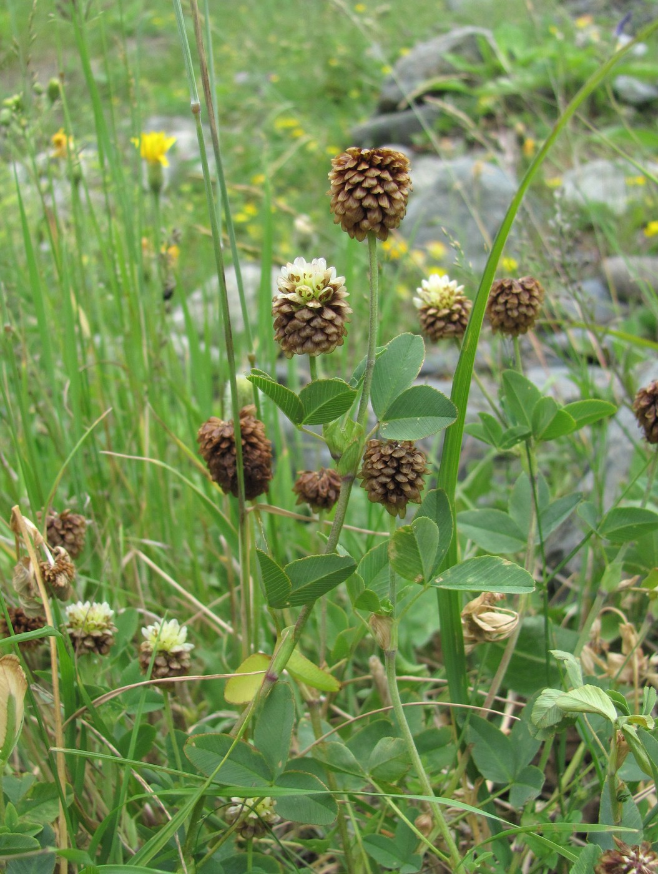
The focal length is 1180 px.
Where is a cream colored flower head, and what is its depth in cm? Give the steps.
Position in the image: (308, 281)
Opposite edges: (277, 282), (344, 281)
Span in pixels = sqrt((344 - 277)**2 + (282 - 281)**2) = 67 px
Real span ~ 1.6 cm
Distance = focal length * real span / span in pixels = 1180 * 1.6 / 67 = 28.2 cm
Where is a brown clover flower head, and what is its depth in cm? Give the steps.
Position in the image: (309, 308)
Opposite edges: (308, 354), (314, 258)
Span in pixels = sqrt((314 - 308)**2 + (354 - 258)**2) = 96 px
Real span ~ 2.3 cm
Distance = focal length * real span / span in pixels = 1180 * 2.3 / 96 = 28.3 cm
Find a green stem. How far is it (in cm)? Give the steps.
Position in the image: (371, 329)
Opposite edges: (363, 426), (374, 234)
Span in pixels = sqrt((374 - 363)**2 + (426 - 234)**2) = 192 px
Real span ~ 4.4 cm
Distance = focal length * real span / span in pixels = 1180 * 4.4 / 192 = 27.0 cm
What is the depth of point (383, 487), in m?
0.28
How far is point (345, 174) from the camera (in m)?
0.27
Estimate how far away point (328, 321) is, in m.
0.27
